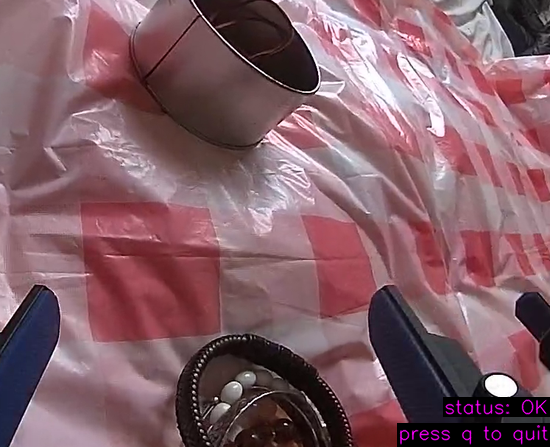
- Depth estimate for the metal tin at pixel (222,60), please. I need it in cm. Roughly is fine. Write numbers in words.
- twenty centimetres
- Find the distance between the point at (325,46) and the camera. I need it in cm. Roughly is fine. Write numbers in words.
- thirty-eight centimetres
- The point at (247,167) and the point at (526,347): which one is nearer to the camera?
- the point at (247,167)
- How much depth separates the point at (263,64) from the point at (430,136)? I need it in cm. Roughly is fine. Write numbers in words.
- fourteen centimetres
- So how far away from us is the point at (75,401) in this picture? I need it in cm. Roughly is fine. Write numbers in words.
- thirteen centimetres
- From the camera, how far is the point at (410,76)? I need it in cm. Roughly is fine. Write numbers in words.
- forty-six centimetres
